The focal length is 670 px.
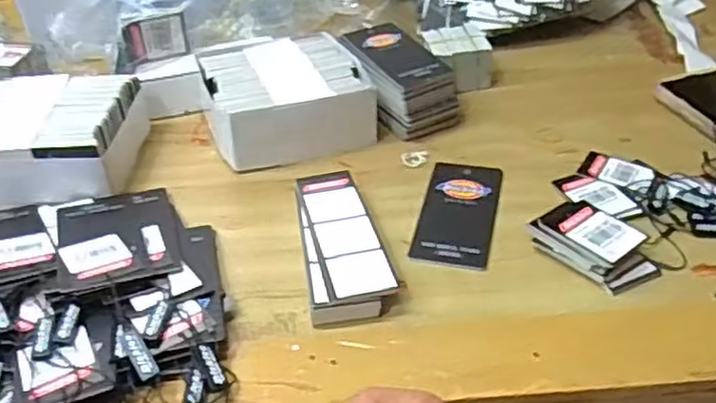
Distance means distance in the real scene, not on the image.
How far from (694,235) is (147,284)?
337 mm

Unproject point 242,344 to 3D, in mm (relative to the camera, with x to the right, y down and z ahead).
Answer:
(-64, 79, 371)

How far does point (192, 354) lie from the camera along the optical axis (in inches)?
13.77

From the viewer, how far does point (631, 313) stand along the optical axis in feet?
1.241

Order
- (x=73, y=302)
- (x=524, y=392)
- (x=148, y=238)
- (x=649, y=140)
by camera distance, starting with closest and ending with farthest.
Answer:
(x=524, y=392) → (x=73, y=302) → (x=148, y=238) → (x=649, y=140)

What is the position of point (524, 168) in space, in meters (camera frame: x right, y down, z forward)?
(0.122, -0.024, 0.491)

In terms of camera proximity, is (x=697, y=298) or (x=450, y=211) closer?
(x=697, y=298)

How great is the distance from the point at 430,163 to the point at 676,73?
25.8cm

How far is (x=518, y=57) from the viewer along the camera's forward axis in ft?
2.079

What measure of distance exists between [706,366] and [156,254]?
31.3cm

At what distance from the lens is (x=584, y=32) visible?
2.242 feet

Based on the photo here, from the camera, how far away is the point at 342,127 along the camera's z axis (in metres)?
0.509

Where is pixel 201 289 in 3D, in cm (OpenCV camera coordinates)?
(-9.0, 5.0, 38.6)

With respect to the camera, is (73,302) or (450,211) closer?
(73,302)

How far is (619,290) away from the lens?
1.286 feet

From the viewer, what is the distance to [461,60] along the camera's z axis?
1.873 feet

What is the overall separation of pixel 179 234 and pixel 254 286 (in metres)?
0.065

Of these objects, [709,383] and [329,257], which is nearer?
[709,383]

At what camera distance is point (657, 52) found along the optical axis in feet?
2.066

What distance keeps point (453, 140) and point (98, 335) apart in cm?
29.5

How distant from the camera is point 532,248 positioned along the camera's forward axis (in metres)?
0.421

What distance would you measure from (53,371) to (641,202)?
37.1 centimetres

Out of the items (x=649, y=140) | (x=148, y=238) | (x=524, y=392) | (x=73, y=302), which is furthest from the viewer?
(x=649, y=140)
